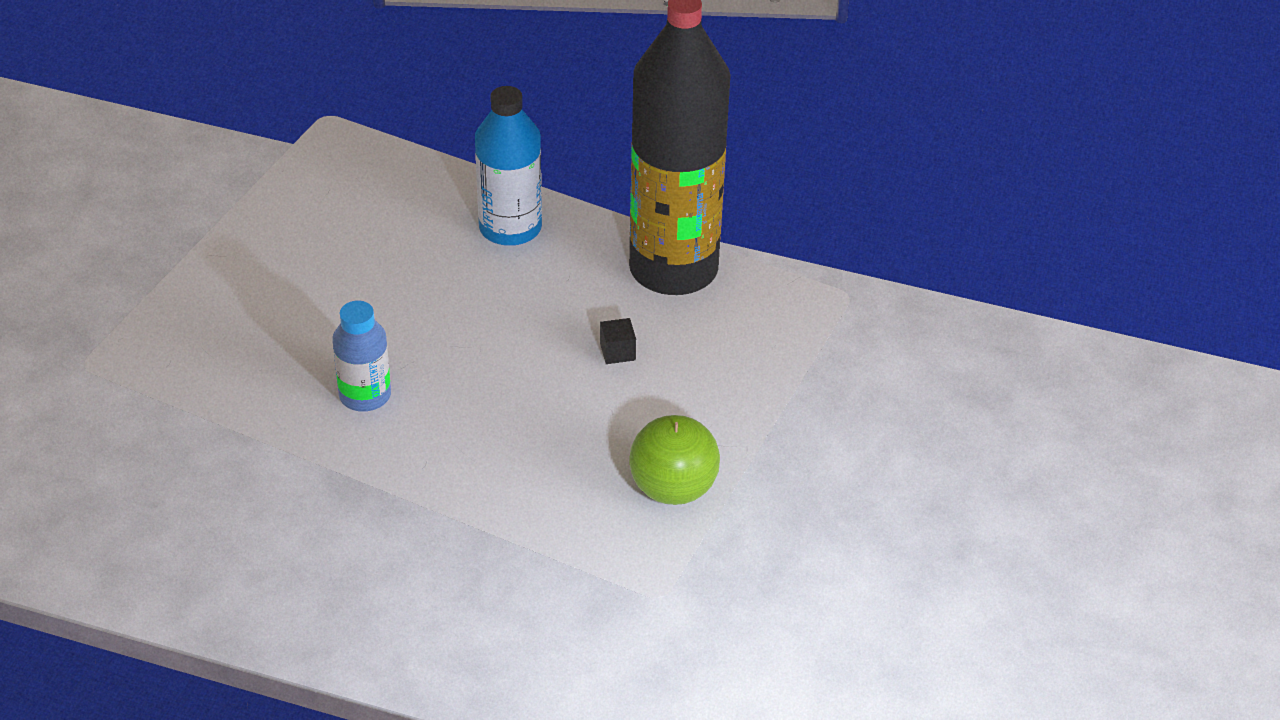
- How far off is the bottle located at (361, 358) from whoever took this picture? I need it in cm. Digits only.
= 190
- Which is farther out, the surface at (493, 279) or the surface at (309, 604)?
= surface at (493, 279)
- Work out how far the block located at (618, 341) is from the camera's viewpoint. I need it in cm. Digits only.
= 198
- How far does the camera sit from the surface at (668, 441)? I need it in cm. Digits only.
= 183
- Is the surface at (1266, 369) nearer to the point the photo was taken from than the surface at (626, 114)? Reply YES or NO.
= YES
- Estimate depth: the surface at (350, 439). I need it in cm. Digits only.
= 192
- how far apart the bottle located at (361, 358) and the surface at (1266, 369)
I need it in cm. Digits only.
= 84
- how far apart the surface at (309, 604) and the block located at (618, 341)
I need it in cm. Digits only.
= 39
